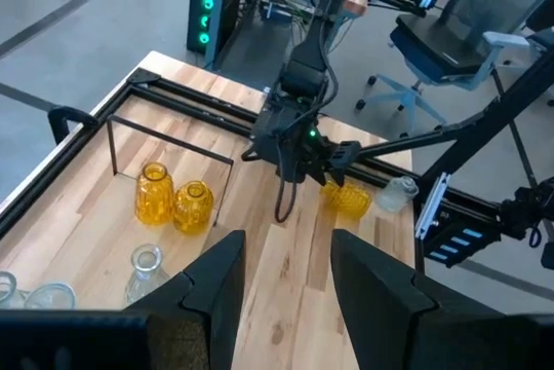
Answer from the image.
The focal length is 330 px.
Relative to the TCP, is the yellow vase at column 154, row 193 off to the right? no
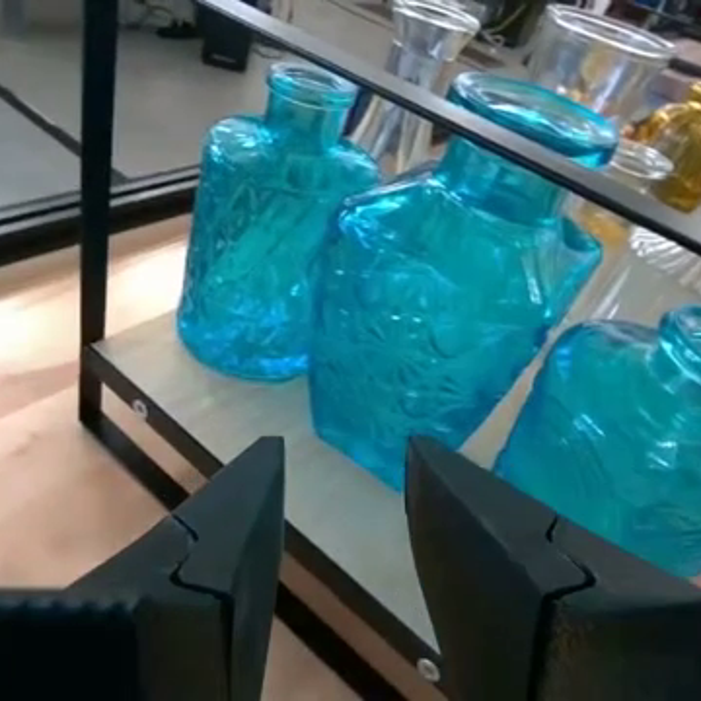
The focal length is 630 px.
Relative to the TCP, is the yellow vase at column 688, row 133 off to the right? yes
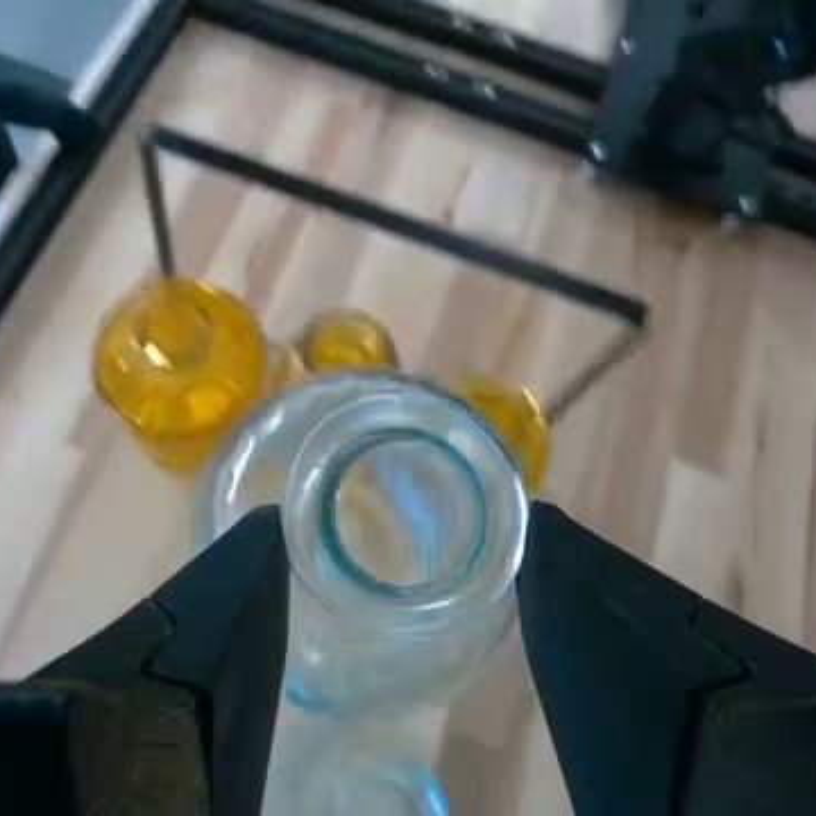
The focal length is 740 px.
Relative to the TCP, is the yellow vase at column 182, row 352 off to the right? no
